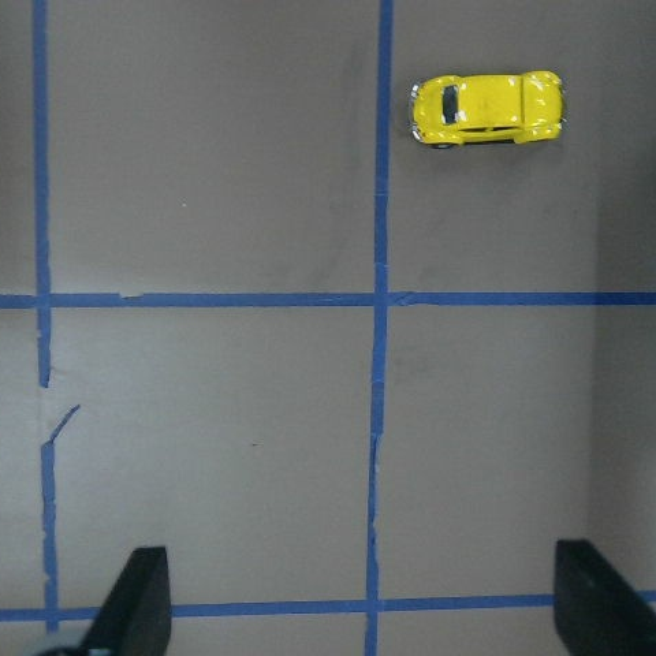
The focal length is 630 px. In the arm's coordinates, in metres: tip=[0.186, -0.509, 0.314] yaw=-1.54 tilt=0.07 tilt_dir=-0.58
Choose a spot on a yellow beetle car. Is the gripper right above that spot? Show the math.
Yellow beetle car: at (458, 110)
Going straight down, the gripper lands at: (311, 390)
Error right in the image ≈ 0.104 m
Error up in the image ≈ 0.198 m
Image right, in the arm's axes = (cos(yaw), sin(yaw)) = (cos(-1.54), sin(-1.54)) = (0.031, -1.000)
Image up, in the arm's axes = (-sin(yaw), cos(yaw)) = (1.000, 0.031)
Move = error right × image right + error up × image up = 0.104 × (0.031, -1.000) + 0.198 × (1.000, 0.031) = (0.201, -0.098) m
Goal = tip + move = (0.186, -0.509) + (0.201, -0.098) = (0.387, -0.607) m
Distance to move = √(0.201² + (-0.098)²) = 0.224 m
Lined up (within 0.02 m)? 0.224 ≥ 0.02, so no
